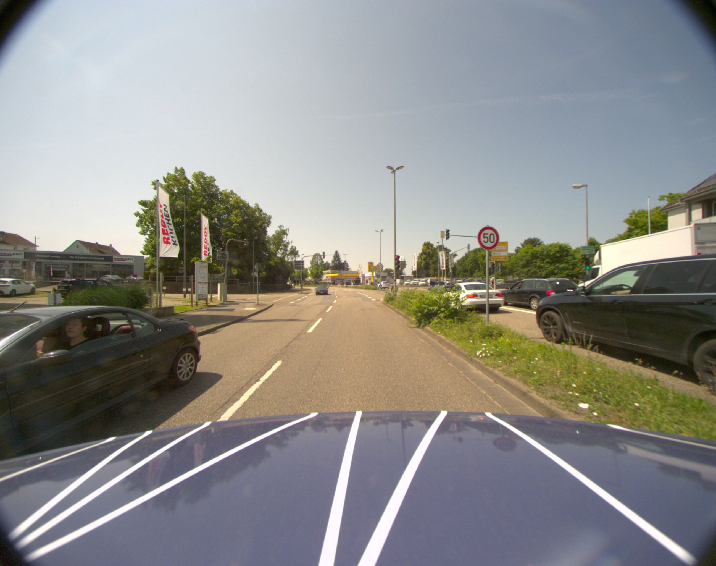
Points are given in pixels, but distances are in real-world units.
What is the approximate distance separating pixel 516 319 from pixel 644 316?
639cm

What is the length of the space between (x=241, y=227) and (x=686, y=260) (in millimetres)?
48718

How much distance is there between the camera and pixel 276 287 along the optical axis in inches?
2045

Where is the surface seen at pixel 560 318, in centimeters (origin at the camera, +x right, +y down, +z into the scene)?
(446, 71, 557)

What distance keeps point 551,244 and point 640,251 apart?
49.4m

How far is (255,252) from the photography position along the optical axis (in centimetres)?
4758

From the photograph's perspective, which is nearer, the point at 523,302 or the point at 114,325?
the point at 114,325

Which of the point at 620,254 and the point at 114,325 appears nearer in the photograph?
the point at 114,325

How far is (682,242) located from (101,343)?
663 inches

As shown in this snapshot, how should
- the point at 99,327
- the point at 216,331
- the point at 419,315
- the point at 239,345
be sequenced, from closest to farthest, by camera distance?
the point at 99,327, the point at 239,345, the point at 419,315, the point at 216,331

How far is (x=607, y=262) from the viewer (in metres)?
13.2

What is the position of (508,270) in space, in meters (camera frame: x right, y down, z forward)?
(32.66, -3.42, 55.11)

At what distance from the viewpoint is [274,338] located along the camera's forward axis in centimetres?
789

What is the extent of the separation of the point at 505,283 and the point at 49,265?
293ft

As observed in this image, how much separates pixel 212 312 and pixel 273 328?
6.74 m

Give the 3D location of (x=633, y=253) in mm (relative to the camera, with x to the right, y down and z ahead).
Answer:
(12562, -1458, 11514)

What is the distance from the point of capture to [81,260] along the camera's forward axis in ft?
181

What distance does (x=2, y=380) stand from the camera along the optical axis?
6.79 ft

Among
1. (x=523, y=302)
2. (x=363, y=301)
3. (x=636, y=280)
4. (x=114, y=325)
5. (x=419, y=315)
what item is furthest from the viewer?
(x=363, y=301)

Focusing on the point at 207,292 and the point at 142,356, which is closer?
the point at 142,356

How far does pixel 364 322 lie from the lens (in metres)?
10.3

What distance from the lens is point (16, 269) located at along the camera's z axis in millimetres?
50063

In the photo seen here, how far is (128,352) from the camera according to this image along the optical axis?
351 centimetres
